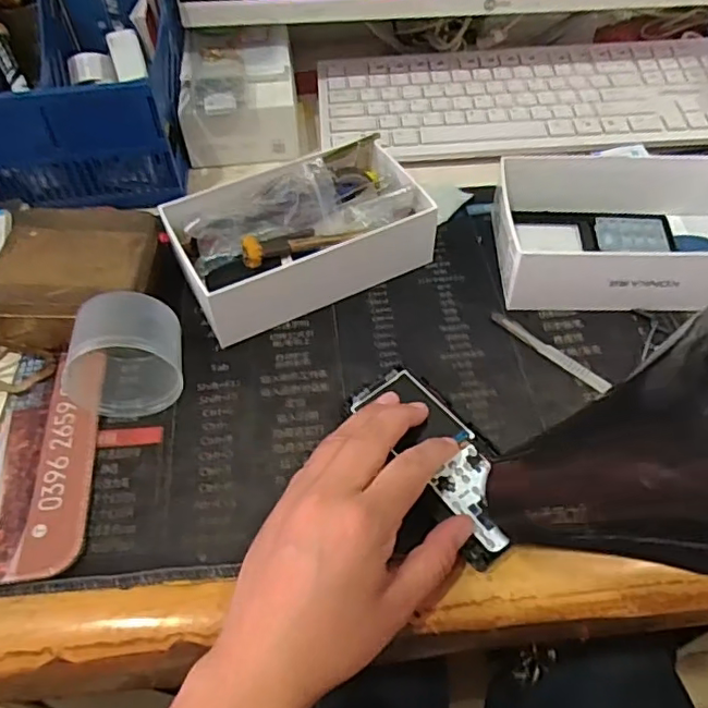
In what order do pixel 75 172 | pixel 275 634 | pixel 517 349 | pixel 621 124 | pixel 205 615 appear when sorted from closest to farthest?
pixel 275 634, pixel 205 615, pixel 517 349, pixel 75 172, pixel 621 124

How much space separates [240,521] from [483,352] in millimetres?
187

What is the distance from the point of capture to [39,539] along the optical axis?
1.100 ft

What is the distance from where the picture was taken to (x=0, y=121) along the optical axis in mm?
439

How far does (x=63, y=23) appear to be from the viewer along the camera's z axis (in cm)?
51.5

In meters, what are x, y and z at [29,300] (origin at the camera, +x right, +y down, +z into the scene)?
(-0.194, -0.032, 0.374)

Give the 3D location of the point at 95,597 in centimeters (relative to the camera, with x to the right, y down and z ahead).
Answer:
(-13.4, 12.6, 32.4)

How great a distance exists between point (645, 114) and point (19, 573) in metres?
0.568

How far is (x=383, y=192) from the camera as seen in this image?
451 mm

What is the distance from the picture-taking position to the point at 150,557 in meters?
0.338

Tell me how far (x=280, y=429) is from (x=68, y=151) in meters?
0.273

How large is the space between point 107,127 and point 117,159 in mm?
25

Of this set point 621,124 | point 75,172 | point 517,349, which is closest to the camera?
point 517,349

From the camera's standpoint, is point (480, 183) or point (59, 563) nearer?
point (59, 563)

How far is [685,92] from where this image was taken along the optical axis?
21.70 inches

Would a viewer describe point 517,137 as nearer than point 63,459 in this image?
No

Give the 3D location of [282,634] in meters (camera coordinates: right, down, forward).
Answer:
(-0.031, 0.121, 0.270)

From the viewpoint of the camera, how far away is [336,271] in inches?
17.34

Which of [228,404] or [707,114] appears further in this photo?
[707,114]

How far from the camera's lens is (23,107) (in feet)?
1.423

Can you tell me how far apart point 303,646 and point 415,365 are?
0.620 feet

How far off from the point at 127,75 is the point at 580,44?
0.411 metres

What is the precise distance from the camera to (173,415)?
1.275 feet
